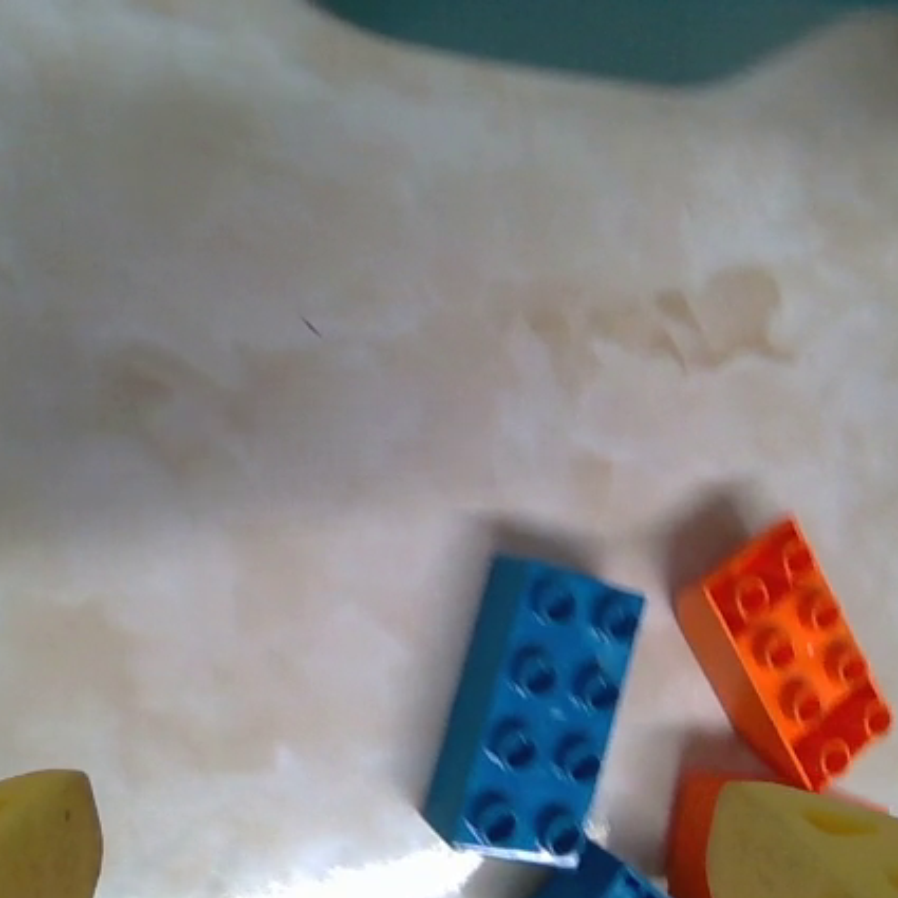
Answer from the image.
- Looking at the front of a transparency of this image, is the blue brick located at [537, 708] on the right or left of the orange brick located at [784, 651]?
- Left.
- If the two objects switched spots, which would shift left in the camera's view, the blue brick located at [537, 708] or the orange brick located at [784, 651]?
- The orange brick.
